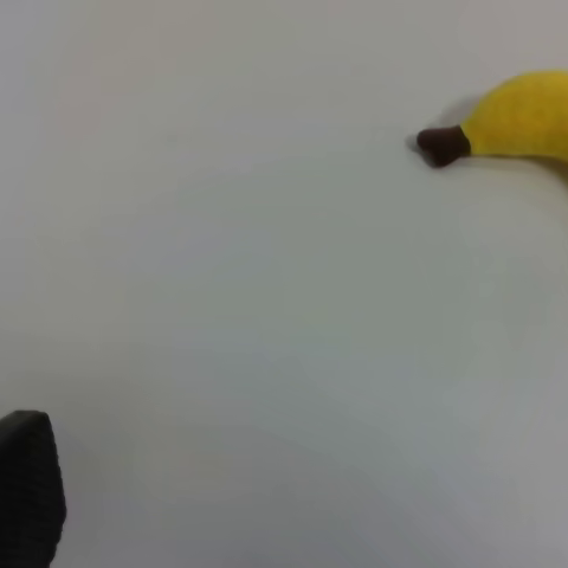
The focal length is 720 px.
[request] Do I correct left or right to get aligned with the banana?
[reply] The banana? right.
[request] how far till the fingertips are even with the banana
[reply] The banana is 0.31 m ahead.
